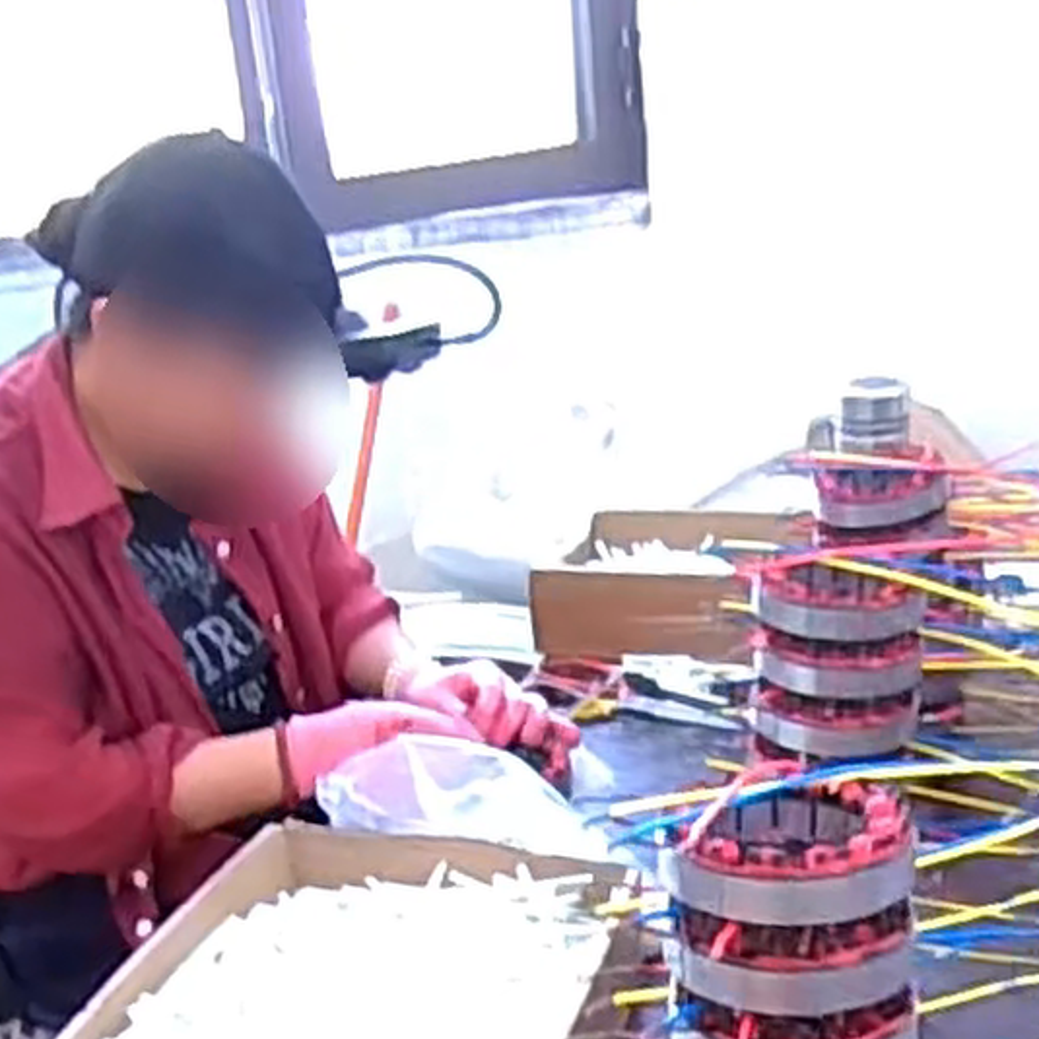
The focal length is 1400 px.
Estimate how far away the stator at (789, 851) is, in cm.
49.8
